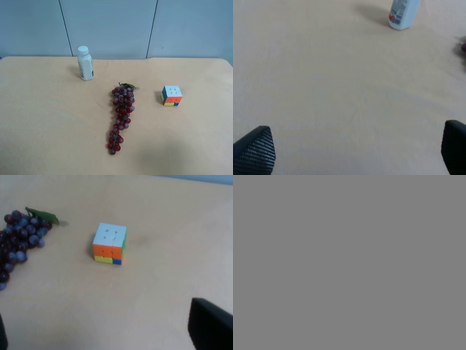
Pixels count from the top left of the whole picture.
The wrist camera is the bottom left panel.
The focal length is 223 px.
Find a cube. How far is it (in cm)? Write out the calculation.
Location: (109, 243)
Opposite edges: (106, 262), (112, 224)
Apparent size = sqrt((112 - 106)^2 + (262 - 224)^2) = 38 px
True size: about 7.3 cm
Depth = focal length * true size / apparent size = 223 * 7.3 / 38 = 42.8 cm
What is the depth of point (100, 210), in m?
0.52
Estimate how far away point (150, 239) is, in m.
0.47
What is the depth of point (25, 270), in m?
0.43
